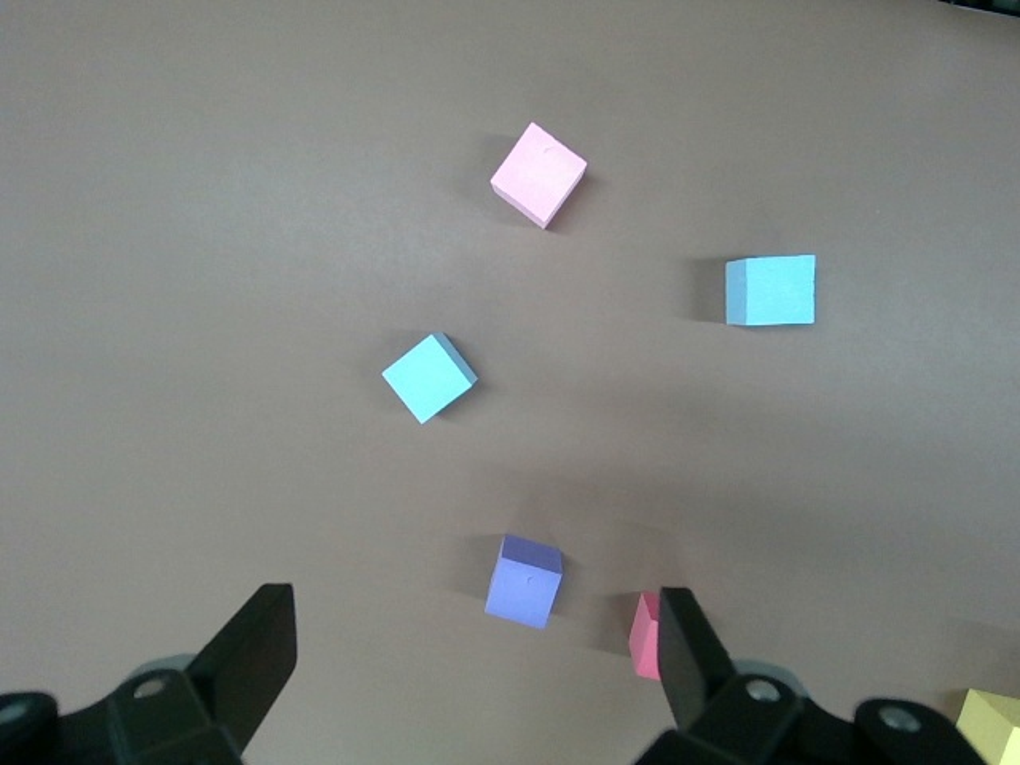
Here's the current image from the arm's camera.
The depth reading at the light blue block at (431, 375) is 22 inches.
